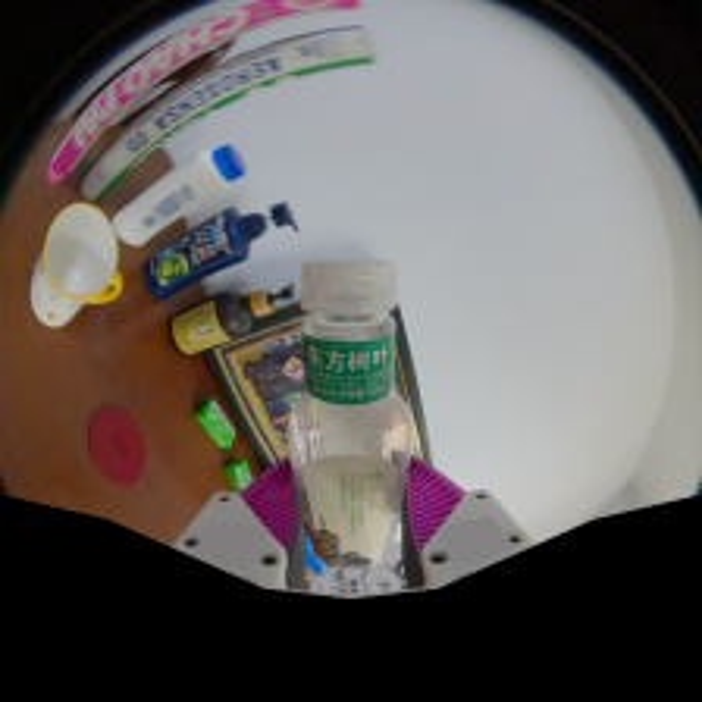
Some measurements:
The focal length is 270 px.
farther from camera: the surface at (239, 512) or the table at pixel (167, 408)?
table at pixel (167, 408)

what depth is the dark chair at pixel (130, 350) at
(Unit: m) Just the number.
no dark chair in view

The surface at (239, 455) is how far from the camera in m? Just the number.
0.442

